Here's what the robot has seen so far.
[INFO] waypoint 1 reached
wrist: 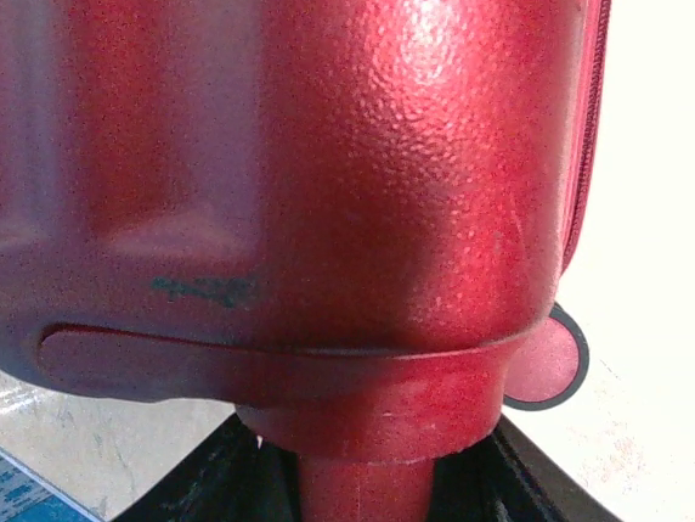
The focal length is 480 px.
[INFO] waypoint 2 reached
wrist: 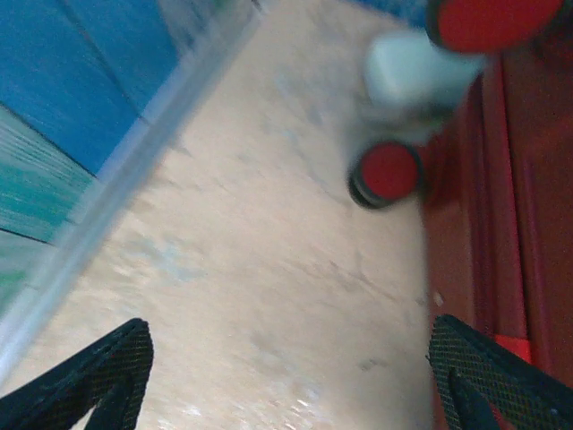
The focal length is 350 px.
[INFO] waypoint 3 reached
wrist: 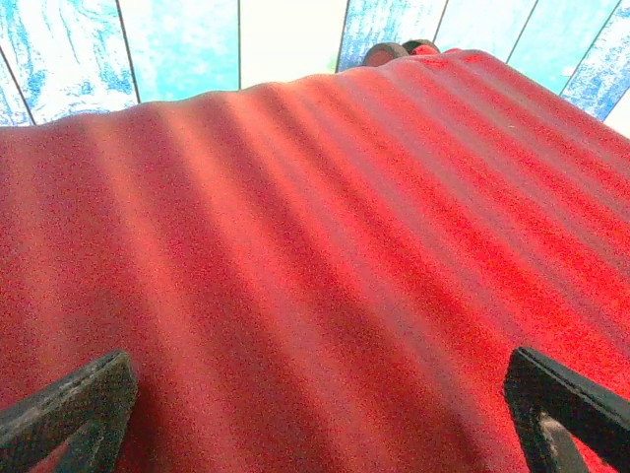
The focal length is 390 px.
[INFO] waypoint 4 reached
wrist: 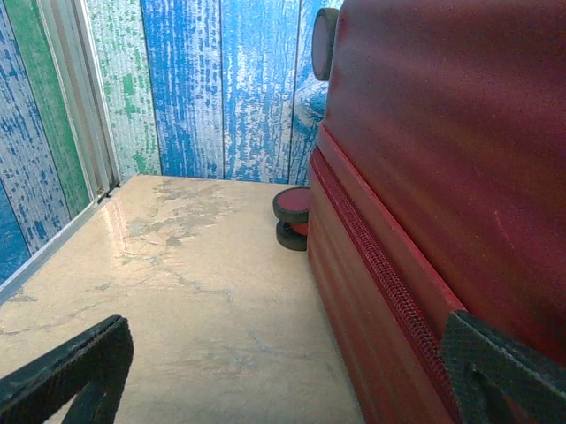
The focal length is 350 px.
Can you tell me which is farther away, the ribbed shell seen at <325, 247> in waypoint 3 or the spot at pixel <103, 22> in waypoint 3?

the spot at pixel <103, 22> in waypoint 3

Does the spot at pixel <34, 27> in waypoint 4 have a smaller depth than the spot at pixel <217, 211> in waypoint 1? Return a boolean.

false

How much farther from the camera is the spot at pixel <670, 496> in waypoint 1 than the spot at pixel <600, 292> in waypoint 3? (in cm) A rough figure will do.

12 cm

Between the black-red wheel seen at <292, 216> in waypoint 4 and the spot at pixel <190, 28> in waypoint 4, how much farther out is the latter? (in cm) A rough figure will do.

approx. 9 cm

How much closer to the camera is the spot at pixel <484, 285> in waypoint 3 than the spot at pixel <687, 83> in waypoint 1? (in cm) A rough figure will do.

10 cm

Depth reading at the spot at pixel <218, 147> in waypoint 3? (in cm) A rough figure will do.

approx. 16 cm

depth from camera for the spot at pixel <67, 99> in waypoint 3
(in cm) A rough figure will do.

approx. 35 cm

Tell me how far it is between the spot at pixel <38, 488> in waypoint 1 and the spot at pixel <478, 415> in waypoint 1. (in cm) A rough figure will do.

approx. 60 cm

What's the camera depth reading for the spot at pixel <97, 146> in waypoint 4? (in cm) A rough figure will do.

approx. 47 cm

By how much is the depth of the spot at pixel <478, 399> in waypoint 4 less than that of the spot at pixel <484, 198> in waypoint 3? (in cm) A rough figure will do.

8 cm

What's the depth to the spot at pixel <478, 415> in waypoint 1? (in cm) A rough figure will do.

approx. 7 cm

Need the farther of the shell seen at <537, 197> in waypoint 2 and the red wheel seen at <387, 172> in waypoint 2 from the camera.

the red wheel

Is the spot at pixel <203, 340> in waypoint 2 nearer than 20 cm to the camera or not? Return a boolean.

false

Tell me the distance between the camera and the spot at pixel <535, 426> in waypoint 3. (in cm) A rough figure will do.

approx. 8 cm

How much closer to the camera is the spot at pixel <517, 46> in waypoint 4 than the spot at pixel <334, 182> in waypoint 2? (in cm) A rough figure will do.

24 cm

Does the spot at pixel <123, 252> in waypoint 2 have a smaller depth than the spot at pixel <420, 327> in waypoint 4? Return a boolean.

false

